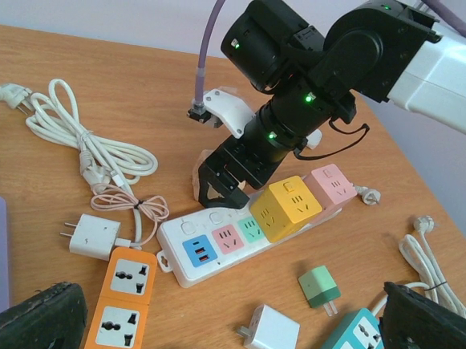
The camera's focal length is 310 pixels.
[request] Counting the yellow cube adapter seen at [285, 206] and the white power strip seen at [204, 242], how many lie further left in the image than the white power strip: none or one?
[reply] none
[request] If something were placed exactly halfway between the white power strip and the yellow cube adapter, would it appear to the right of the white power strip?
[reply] yes
